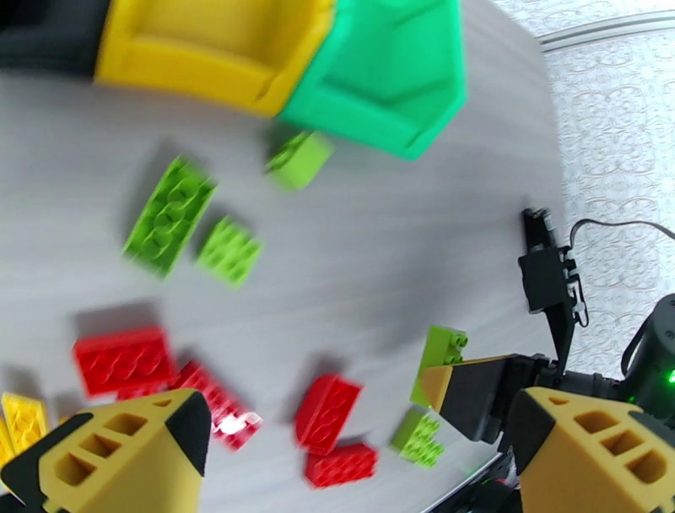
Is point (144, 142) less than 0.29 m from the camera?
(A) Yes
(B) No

(A)

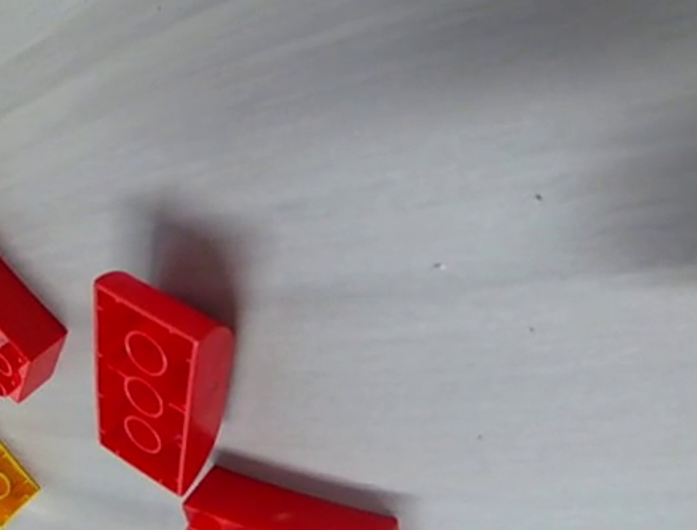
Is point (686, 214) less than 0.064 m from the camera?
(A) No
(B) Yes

(A)

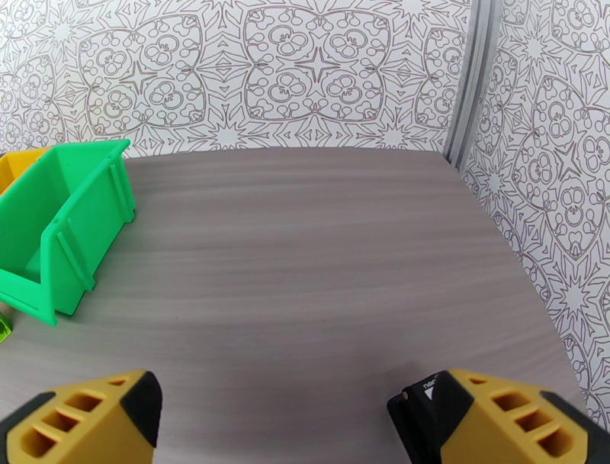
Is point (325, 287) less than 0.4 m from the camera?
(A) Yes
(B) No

(A)

